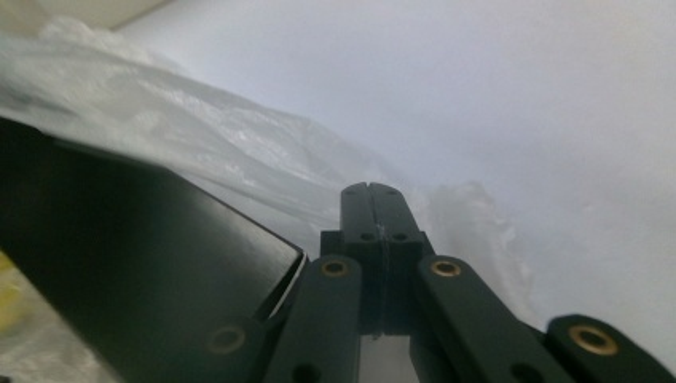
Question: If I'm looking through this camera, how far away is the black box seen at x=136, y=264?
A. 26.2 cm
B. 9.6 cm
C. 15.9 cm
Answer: B

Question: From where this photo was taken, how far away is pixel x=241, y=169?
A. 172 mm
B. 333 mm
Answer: A

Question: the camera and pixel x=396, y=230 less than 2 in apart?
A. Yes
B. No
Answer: B

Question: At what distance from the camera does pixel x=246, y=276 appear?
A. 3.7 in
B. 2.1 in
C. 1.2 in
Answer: A

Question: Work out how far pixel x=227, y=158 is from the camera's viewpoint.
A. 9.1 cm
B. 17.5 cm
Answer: B

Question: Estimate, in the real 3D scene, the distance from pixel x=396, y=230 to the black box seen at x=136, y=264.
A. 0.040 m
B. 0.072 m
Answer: B

